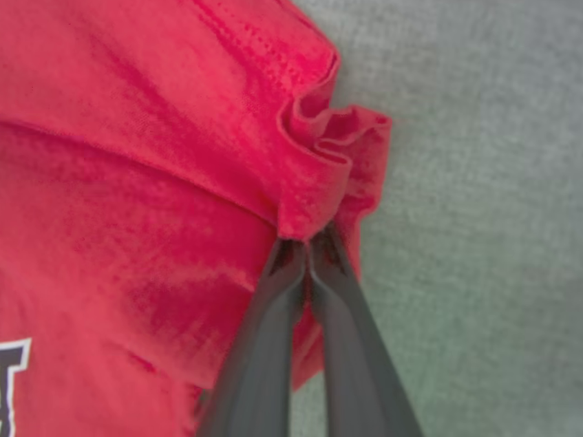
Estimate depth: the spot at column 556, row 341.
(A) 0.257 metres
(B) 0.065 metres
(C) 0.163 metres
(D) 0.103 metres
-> (D) 0.103 metres
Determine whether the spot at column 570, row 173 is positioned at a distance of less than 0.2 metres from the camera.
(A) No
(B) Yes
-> (B) Yes
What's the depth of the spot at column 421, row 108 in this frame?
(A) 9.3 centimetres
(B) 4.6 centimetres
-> (A) 9.3 centimetres
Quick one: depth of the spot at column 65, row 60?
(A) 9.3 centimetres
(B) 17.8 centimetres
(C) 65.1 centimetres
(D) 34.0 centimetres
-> (A) 9.3 centimetres
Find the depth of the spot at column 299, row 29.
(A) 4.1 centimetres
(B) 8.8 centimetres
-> (B) 8.8 centimetres
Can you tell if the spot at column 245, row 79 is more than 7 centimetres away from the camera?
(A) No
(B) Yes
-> (B) Yes
